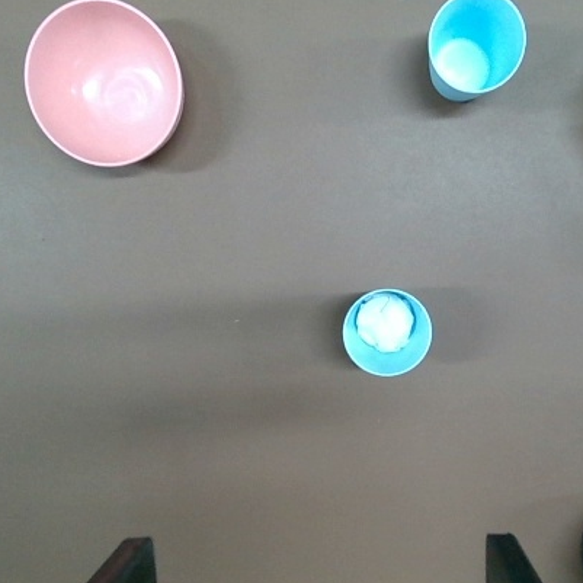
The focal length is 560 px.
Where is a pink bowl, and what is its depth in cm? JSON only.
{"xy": [105, 82], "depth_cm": 51.3}
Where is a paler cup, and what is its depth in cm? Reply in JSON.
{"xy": [386, 335], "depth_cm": 54.3}
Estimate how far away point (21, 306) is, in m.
0.565
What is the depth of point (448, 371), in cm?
57.2
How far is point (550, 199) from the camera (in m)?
0.536
